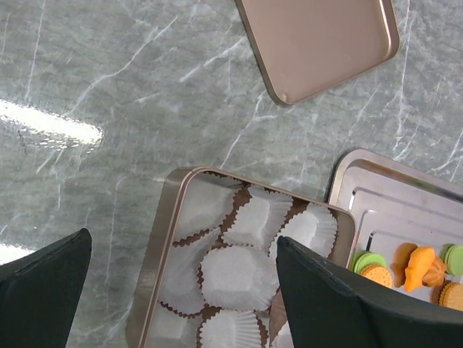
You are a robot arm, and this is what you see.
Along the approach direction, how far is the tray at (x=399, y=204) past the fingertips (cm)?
18.3 cm

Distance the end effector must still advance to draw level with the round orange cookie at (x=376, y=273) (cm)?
10.2 cm

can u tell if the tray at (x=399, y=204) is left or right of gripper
right

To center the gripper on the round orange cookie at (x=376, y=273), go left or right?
right

